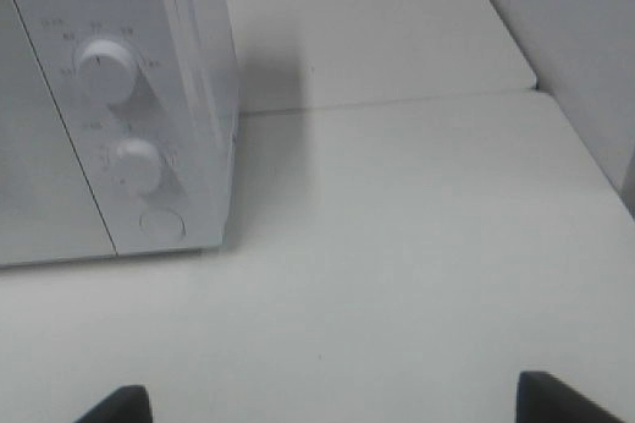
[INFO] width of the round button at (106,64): 4.0 centimetres
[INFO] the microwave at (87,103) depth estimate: 44.0 centimetres
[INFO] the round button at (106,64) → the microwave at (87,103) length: 4.6 centimetres
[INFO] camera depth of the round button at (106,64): 40.6 centimetres
